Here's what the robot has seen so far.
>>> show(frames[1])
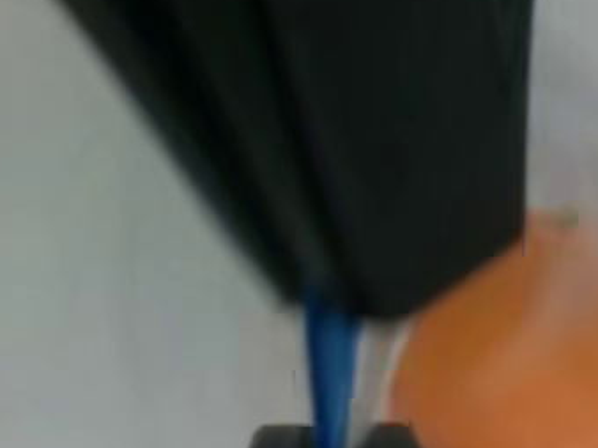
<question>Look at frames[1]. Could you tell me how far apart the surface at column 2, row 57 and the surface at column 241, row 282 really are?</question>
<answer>7.9cm</answer>
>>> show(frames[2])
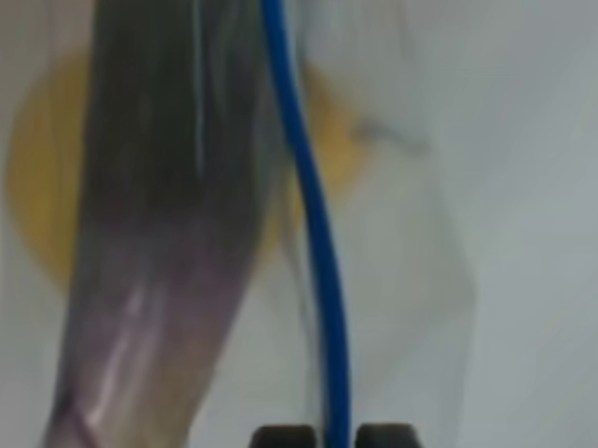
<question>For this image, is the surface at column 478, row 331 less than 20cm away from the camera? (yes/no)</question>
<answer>No</answer>
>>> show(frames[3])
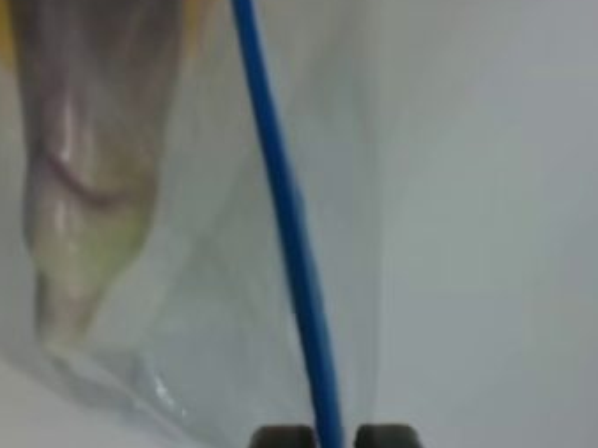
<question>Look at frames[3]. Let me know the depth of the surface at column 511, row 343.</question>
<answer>39.5cm</answer>
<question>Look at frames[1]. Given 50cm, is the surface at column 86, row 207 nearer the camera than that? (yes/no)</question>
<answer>Yes</answer>
